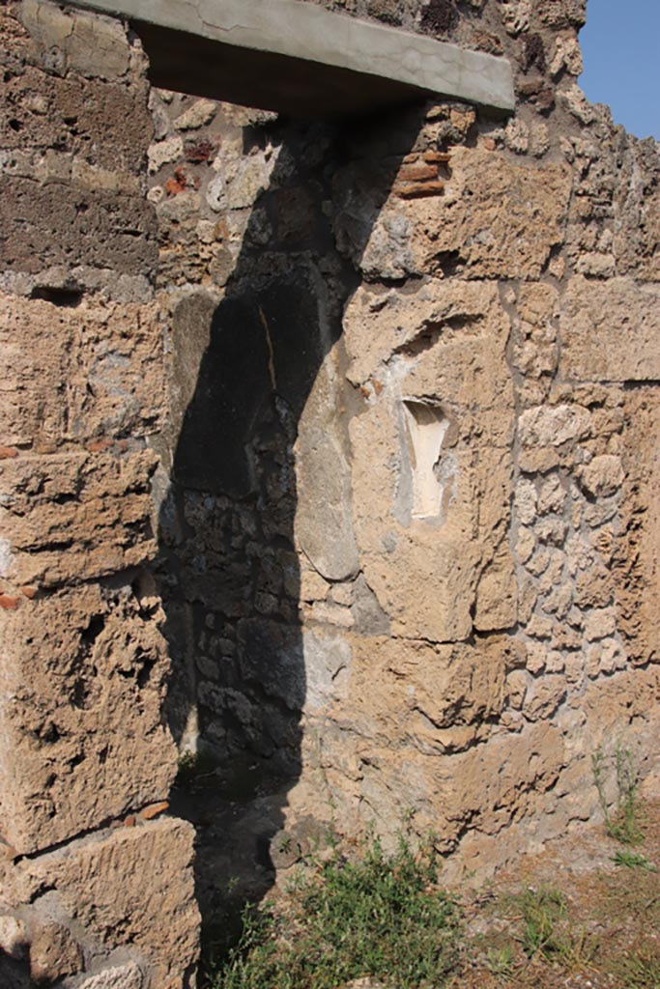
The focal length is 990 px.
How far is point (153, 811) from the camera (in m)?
2.66
